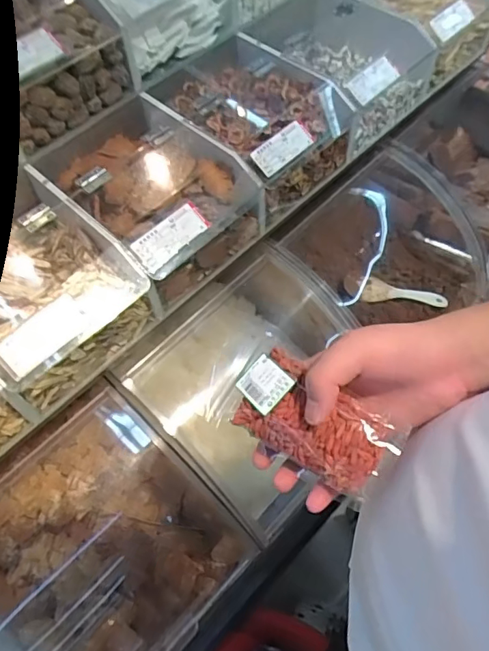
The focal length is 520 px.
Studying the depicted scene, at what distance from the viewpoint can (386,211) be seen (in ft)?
3.387

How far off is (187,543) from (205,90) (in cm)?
66.8

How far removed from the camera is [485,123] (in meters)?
1.013

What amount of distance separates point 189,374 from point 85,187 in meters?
0.386

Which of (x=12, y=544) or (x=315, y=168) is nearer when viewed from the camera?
(x=12, y=544)

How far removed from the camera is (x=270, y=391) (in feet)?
1.215

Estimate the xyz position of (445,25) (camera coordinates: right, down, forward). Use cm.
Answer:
(31.5, -47.0, 81.2)

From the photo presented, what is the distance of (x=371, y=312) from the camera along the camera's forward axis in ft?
3.107

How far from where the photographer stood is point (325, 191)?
2.770 ft

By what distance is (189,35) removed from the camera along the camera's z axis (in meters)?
0.776

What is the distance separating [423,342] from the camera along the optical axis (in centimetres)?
35.3

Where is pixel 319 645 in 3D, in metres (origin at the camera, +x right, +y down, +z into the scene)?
(0.157, 0.665, 1.078)

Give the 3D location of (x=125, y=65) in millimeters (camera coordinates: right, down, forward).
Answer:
(-164, -359, 715)

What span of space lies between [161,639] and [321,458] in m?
0.506

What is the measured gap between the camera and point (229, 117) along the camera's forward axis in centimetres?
74.9

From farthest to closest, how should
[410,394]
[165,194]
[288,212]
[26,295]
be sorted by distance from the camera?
1. [288,212]
2. [165,194]
3. [26,295]
4. [410,394]

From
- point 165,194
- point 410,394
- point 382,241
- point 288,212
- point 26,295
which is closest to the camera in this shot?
point 410,394

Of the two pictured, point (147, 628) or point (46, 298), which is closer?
point (46, 298)

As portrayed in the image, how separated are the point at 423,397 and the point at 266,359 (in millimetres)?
113

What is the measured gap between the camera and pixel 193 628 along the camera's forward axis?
2.291ft

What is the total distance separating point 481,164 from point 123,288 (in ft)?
2.712

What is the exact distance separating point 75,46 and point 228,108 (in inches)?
8.55

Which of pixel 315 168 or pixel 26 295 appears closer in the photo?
pixel 26 295
